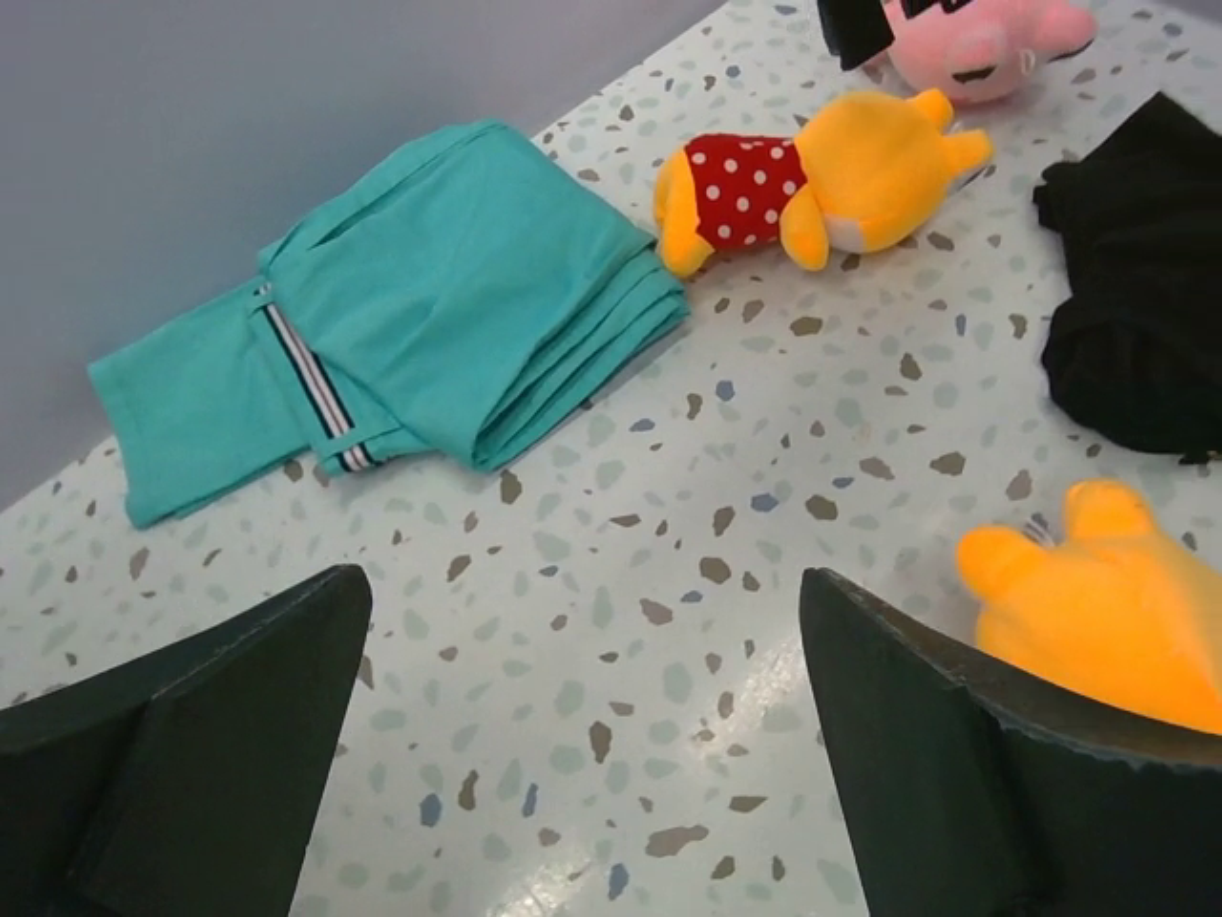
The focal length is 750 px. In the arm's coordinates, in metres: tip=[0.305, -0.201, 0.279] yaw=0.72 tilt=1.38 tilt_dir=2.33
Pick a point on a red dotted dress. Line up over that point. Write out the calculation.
Red dotted dress: pixel (749, 176)
Going straight down, the gripper lands at: (698, 774)
Error right in the image ≈ 0.058 m
Error up in the image ≈ 0.332 m
Image right, in the arm's axes = (cos(yaw), sin(yaw)) = (cos(0.72), sin(0.72)) = (0.752, 0.659)
Image up, in the arm's axes = (-sin(yaw), cos(yaw)) = (-0.659, 0.752)
Move = error right × image right + error up × image up = 0.058 × (0.752, 0.659) + 0.332 × (-0.659, 0.752) = (-0.175, 0.288) m
Goal = tip + move = (0.305, -0.201) + (-0.175, 0.288) = (0.130, 0.087) m
Distance to move = √((-0.175)² + 0.288²) = 0.337 m
Lined up already (within 0.02 m)? 0.337 ≥ 0.02, so no
